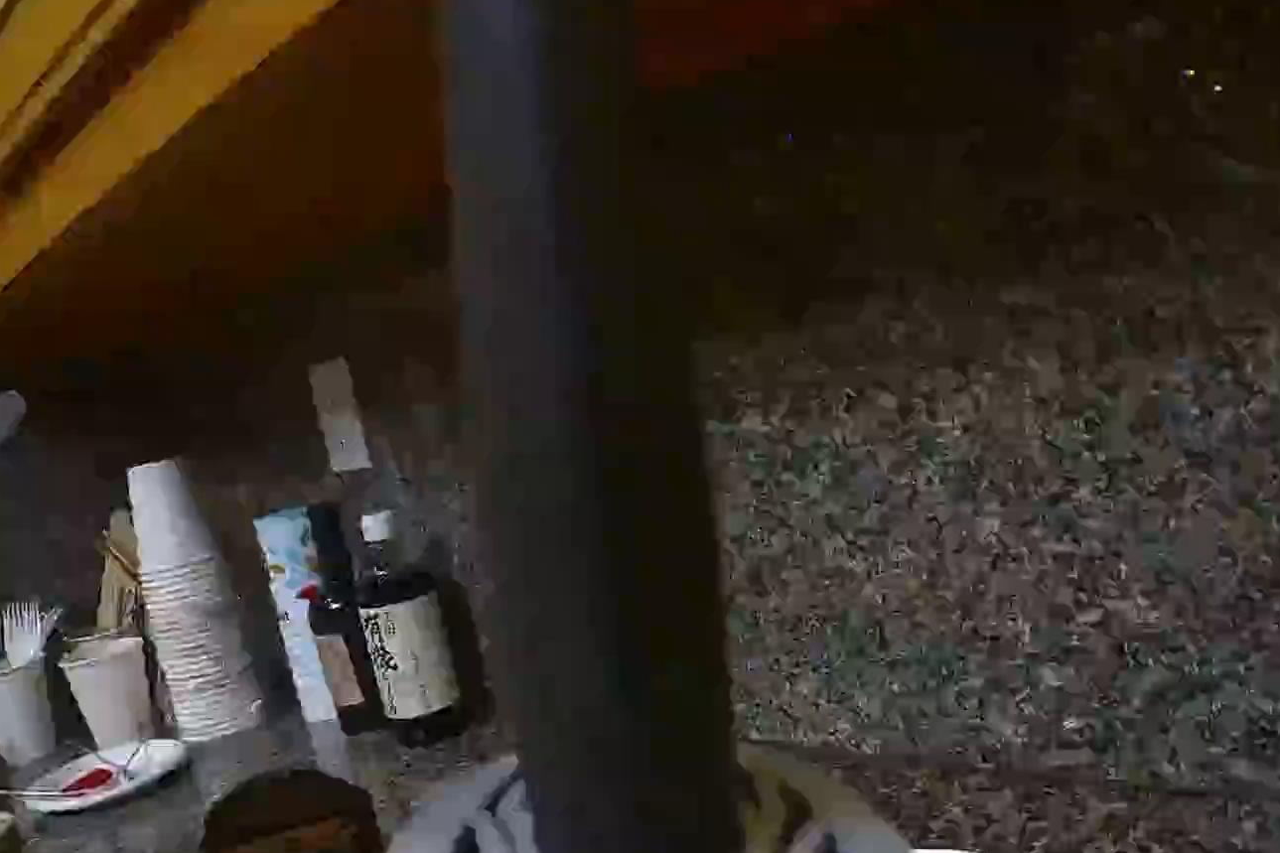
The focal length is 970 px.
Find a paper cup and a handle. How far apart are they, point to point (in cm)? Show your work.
Paper cup: pixel (105, 671), depth ~ 99.2 cm
Handle: pixel (582, 425), depth ~ 7.8 cm
Offset across the image ~ 61.5 cm
Depth offset = 99.2 - 7.8 = 91.4 cm
Straight-line distance = sqrt(offset across the image**2 + depth offset**2) = sqrt(61.5**2 + 91.4**2) = 110.2 cm
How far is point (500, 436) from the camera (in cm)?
8.0
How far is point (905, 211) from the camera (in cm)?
53.3
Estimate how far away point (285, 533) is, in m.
0.93
